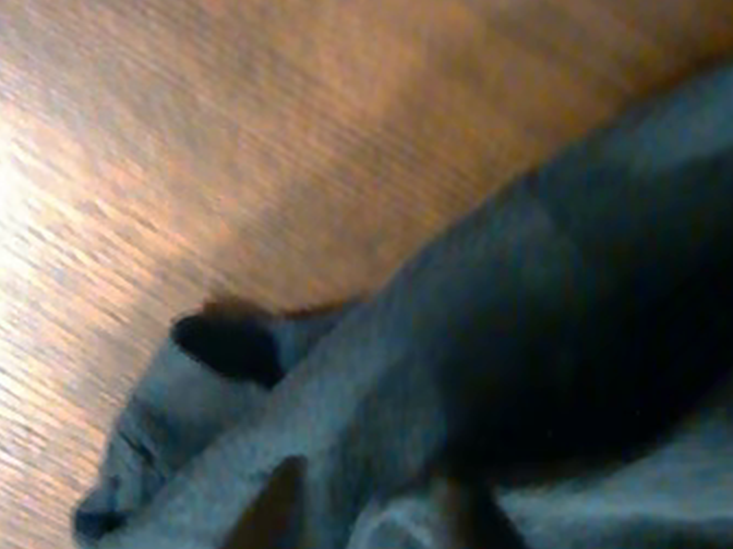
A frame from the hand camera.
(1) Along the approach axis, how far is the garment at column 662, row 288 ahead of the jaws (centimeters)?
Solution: approximately 2.4 centimeters
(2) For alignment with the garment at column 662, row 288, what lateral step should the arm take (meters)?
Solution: 0.045 meters right
